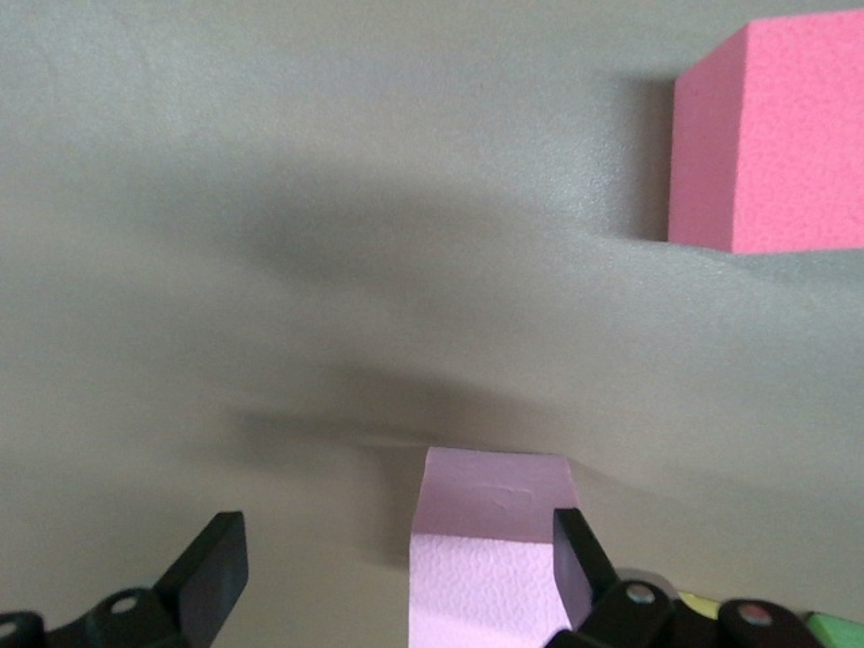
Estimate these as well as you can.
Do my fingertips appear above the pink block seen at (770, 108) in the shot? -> No.
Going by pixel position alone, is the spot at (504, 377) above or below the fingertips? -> In the picture, the spot at (504, 377) is above the fingertips.
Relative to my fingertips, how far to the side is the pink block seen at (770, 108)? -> Looks like 0.097 m to the right.
